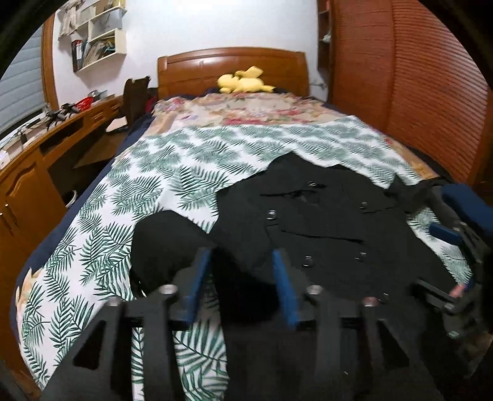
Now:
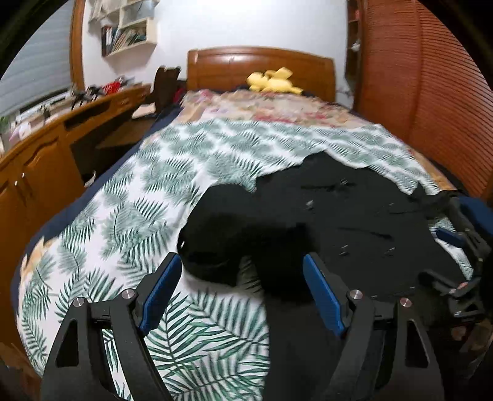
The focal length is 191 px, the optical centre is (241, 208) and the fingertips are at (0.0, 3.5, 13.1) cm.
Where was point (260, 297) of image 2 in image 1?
[219, 317]
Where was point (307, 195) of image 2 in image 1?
[270, 204]
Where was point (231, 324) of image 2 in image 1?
[194, 343]
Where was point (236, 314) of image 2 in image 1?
[198, 333]
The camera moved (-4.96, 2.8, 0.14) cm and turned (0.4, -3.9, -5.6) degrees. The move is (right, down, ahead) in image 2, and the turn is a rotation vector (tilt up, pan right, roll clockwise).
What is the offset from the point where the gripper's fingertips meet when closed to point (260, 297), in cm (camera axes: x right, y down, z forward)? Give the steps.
In image 1: (219, 317)
Lens distortion: too large to triangulate
Depth ≈ 21.5 cm
Right of the camera ≈ 2.4 cm
Down from the camera ≈ 10.9 cm
From the fingertips = (right, down, depth) - fingertips = (2.4, 10.9, 21.5) - (0.0, 3.5, 13.1) = (2.4, 7.4, 8.4) cm
Between the fingers? no
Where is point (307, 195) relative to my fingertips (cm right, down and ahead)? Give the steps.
In image 1: (270, 204)
Lens distortion: too large to triangulate
Depth ≈ 35.4 cm
Right of the camera ≈ 12.7 cm
Down from the camera ≈ -2.5 cm
From the fingertips = (right, down, depth) - fingertips = (12.7, -2.5, 35.4) - (0.0, 3.5, 13.1) = (12.7, -6.0, 22.3) cm
Between the fingers? no
